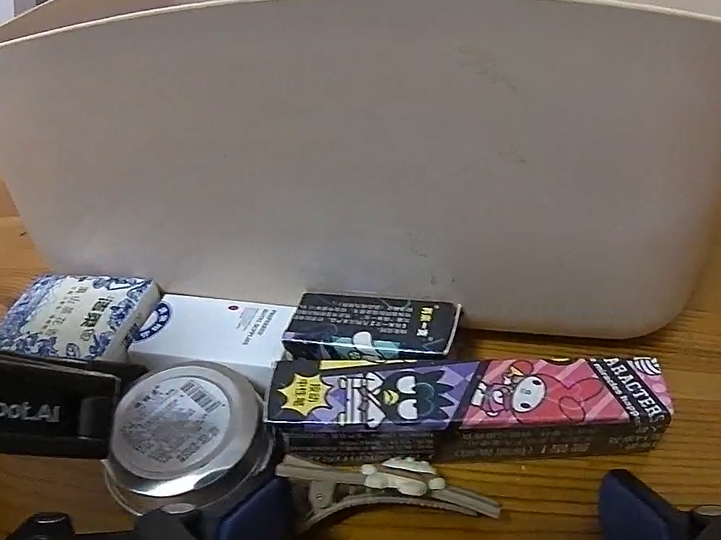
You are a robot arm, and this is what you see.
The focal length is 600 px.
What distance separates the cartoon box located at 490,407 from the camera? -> The cartoon box located at 490,407 sits about 15.8 cm away.
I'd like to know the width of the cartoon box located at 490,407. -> I'd put it at 2.7 cm.
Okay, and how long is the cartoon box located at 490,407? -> That's around 11.1 cm.
